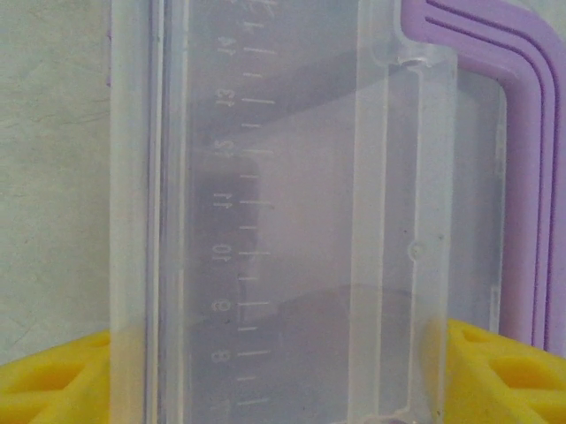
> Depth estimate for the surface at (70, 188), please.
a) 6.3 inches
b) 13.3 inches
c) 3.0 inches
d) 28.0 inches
a
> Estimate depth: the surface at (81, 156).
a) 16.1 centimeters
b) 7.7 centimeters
a
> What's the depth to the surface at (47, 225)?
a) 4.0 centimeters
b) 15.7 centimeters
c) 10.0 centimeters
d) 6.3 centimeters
b
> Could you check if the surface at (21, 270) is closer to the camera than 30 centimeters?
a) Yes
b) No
a
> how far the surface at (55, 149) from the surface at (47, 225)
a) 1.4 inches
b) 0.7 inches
a
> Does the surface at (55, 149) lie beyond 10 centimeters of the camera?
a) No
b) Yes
b
